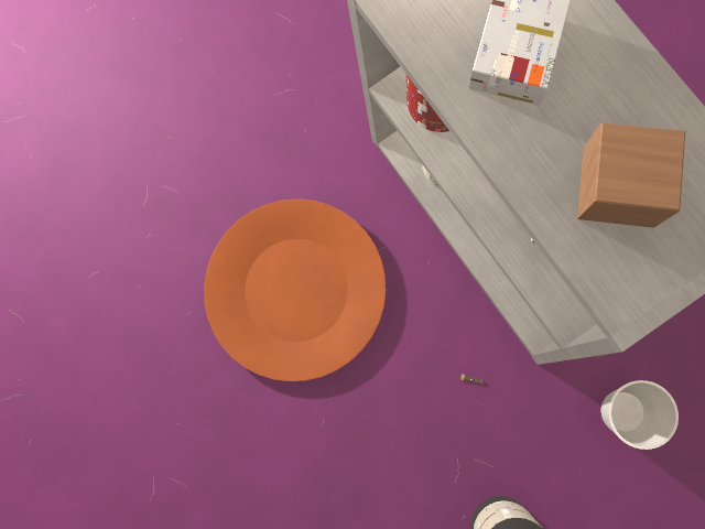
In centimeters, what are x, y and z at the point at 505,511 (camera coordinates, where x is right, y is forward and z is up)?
(16.8, 80.6, -27.2)

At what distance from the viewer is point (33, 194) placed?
3.386ft

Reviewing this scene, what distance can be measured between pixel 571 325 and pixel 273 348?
15.50 inches

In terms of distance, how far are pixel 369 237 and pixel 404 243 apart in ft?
0.17

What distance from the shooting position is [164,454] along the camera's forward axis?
3.144ft

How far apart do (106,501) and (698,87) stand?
95.4 centimetres

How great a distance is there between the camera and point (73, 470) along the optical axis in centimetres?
96.5

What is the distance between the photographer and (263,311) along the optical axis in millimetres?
973

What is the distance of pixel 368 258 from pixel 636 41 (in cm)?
45.8

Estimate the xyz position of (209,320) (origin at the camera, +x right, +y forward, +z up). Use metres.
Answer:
(-0.187, 0.960, -0.073)

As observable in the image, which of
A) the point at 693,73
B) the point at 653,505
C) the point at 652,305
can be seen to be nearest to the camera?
the point at 652,305

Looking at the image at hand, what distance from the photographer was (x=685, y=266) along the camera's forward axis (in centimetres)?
55.7

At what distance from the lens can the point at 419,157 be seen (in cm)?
78.7

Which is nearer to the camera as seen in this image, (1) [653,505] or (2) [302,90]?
(1) [653,505]

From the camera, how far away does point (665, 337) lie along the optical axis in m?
0.93

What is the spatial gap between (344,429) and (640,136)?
565 mm

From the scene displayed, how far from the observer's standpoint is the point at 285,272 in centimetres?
97.9

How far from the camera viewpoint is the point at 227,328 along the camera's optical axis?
0.96 m

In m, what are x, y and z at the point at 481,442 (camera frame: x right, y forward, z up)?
(0.164, 0.927, -0.225)

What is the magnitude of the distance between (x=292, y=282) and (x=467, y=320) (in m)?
0.24

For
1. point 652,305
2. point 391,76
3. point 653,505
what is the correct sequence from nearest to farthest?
point 652,305
point 391,76
point 653,505

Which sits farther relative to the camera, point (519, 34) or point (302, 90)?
point (302, 90)
